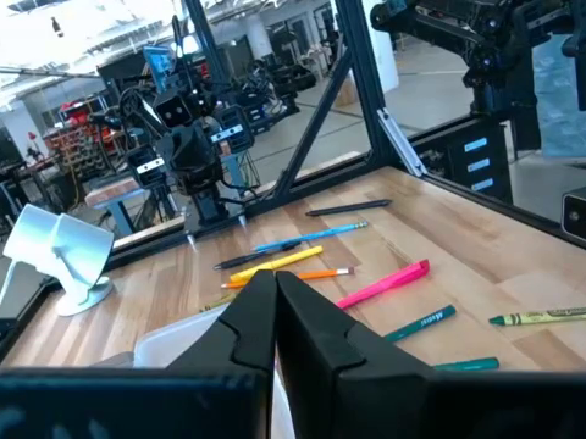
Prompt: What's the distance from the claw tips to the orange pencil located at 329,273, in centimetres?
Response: The fingertips are 40.3 cm from the orange pencil located at 329,273.

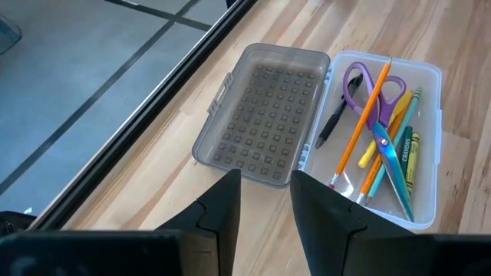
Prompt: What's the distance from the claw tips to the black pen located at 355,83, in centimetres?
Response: The fingertips are 30.1 cm from the black pen located at 355,83.

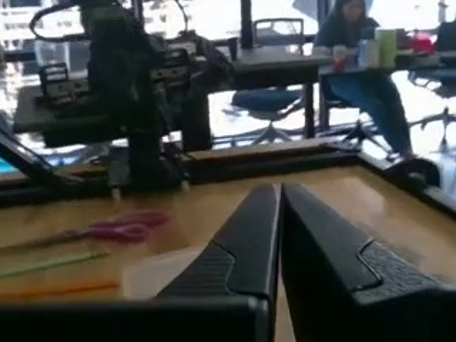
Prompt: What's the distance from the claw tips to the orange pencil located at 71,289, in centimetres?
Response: The fingertips are 42.9 cm from the orange pencil located at 71,289.

